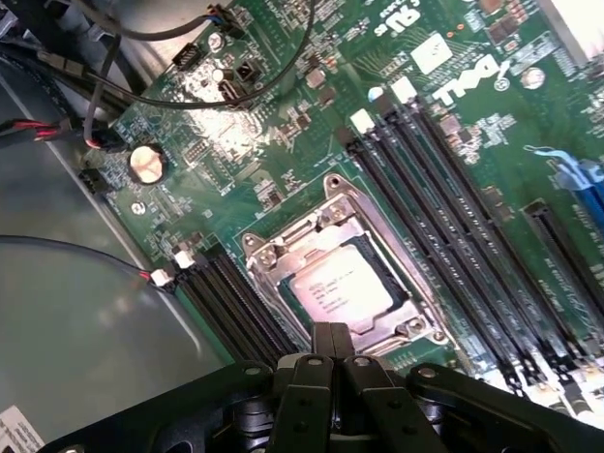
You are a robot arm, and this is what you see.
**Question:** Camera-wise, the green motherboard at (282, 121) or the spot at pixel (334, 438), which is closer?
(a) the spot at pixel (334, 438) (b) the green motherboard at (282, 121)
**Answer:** a

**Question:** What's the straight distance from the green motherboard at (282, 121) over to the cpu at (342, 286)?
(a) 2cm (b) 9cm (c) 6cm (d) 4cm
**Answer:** b

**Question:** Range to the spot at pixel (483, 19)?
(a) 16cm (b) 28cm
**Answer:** a

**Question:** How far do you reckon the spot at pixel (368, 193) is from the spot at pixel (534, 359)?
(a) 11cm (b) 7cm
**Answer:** a

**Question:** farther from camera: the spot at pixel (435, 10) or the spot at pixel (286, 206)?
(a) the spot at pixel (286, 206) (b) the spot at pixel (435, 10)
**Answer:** a

